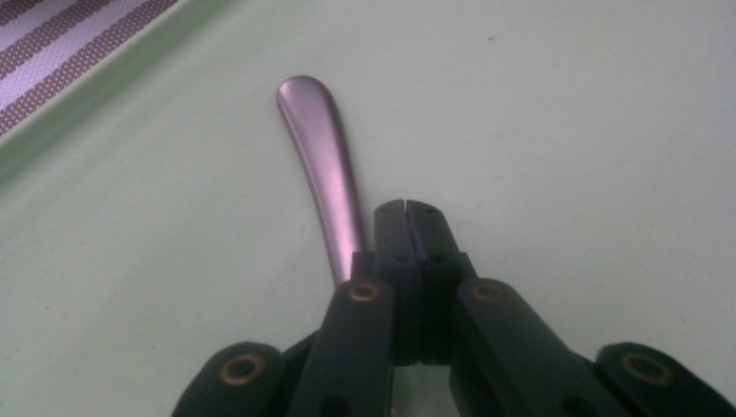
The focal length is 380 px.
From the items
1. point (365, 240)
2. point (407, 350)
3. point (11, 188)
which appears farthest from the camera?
point (11, 188)

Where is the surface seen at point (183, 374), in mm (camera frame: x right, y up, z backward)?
(-51, -46, -104)

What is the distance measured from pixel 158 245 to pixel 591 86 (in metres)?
0.158

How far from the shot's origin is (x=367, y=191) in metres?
0.122

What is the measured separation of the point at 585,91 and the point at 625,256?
6.1 cm

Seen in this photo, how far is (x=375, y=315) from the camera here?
0.064 m

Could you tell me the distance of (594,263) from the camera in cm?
11.5

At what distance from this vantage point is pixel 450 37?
14.4 cm

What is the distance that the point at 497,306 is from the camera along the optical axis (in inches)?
2.61

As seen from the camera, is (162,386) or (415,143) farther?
(415,143)

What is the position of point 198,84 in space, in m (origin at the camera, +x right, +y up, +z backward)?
(-0.061, 0.045, -0.135)

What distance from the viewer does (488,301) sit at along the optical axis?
6.8 centimetres

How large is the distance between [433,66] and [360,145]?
42 mm

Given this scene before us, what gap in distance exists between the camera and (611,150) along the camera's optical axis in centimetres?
12.8

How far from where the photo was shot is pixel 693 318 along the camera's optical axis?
110mm

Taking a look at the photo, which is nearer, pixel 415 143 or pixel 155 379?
pixel 155 379

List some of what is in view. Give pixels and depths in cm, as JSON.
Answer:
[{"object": "metal utensil handle", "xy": [322, 164], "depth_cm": 12.3}]

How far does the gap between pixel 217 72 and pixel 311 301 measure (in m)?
0.090
